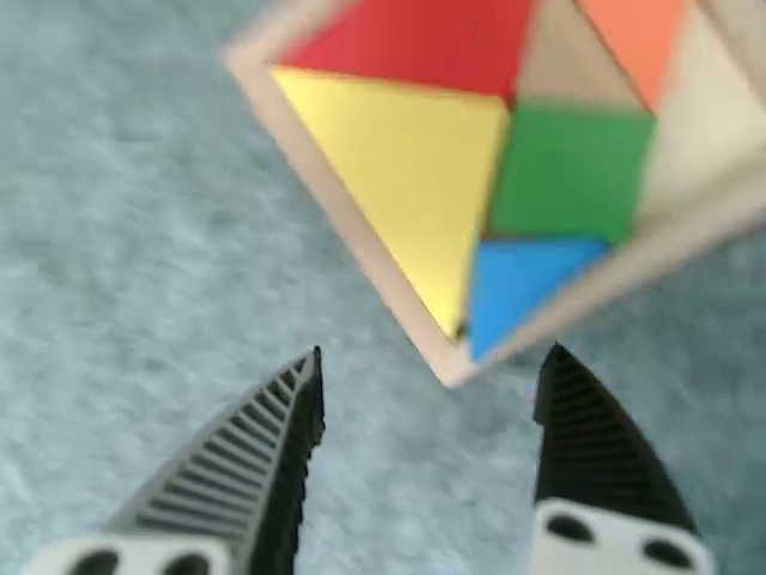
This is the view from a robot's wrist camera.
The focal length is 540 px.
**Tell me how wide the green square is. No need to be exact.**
36 mm

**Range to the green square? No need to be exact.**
145 mm

